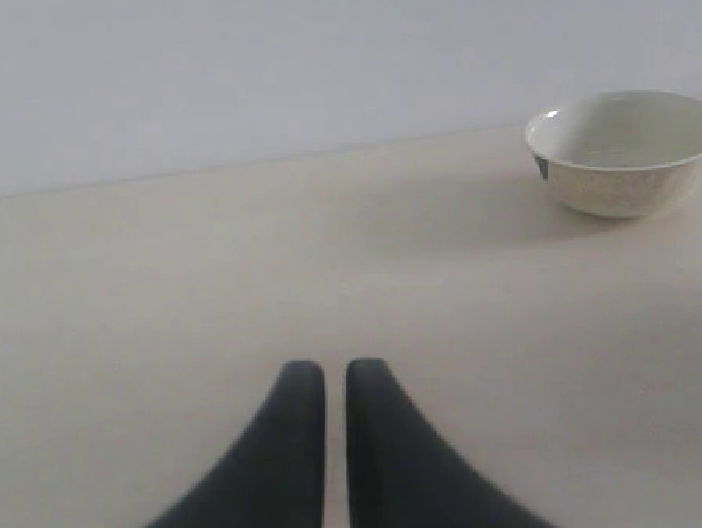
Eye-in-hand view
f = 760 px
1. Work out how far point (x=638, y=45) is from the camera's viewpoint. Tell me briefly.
Around 65.7 cm.
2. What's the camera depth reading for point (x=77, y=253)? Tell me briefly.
Estimated at 61.0 cm.
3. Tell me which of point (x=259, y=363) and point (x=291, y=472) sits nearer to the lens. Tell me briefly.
Closer: point (x=291, y=472)
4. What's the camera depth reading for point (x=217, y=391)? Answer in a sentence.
It's roughly 43.5 cm from the lens.
